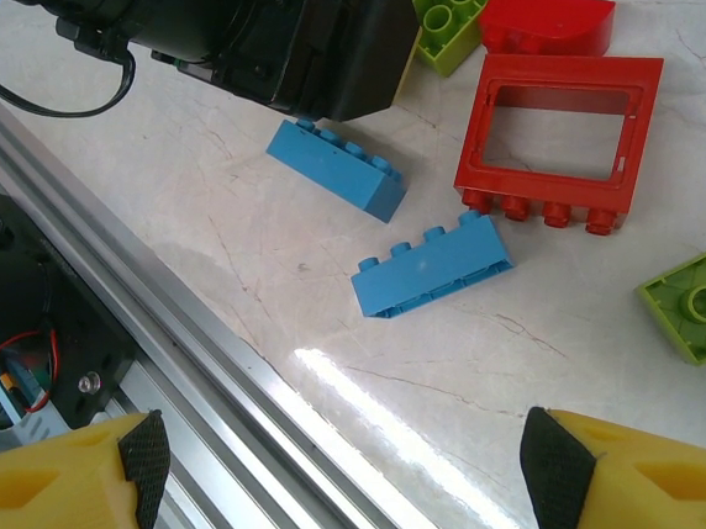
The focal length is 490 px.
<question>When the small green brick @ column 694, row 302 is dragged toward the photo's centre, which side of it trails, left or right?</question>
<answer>right</answer>
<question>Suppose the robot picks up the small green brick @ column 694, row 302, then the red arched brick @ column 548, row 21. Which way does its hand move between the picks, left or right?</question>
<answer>left</answer>
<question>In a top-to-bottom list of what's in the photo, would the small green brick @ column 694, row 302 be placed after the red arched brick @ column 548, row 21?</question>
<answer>yes</answer>
